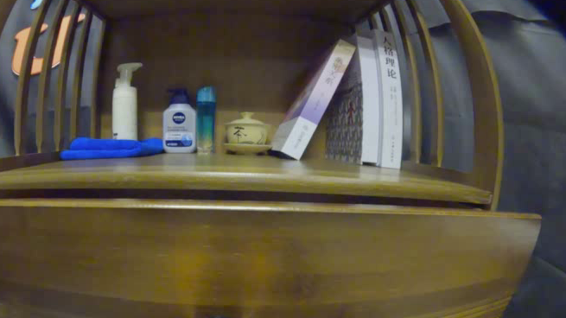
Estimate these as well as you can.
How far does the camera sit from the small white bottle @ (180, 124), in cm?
Maybe 47.2 centimetres.
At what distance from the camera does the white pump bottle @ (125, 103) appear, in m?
Close to 0.414 metres.
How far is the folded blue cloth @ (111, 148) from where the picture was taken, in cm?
The depth is 35.1 centimetres.
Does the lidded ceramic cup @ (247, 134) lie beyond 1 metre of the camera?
No
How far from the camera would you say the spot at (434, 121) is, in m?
That's 0.333 metres.
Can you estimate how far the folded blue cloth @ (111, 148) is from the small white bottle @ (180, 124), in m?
Approximately 0.146 metres.
